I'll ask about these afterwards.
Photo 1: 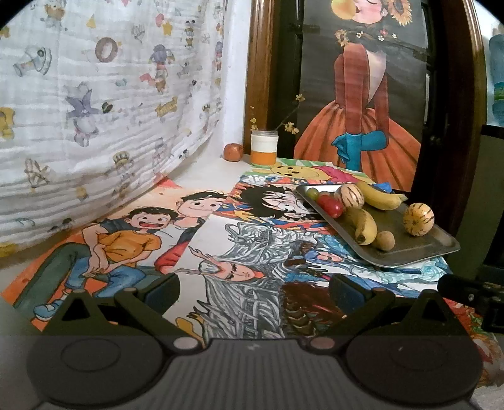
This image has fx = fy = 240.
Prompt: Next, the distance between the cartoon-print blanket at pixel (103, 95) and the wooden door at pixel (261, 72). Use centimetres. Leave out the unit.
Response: 60.2

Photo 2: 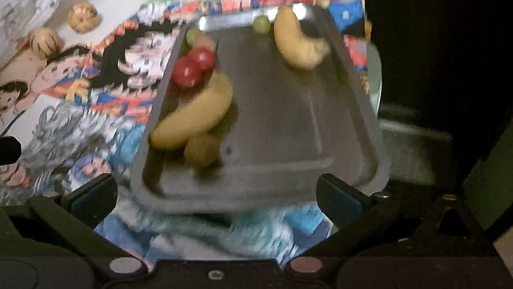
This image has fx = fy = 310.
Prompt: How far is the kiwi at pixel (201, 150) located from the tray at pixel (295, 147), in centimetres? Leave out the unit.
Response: 7.8

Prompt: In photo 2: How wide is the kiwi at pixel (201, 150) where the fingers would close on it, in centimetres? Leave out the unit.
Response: 2.8

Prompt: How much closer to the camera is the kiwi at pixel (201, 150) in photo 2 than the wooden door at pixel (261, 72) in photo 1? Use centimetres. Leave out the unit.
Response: 42.4

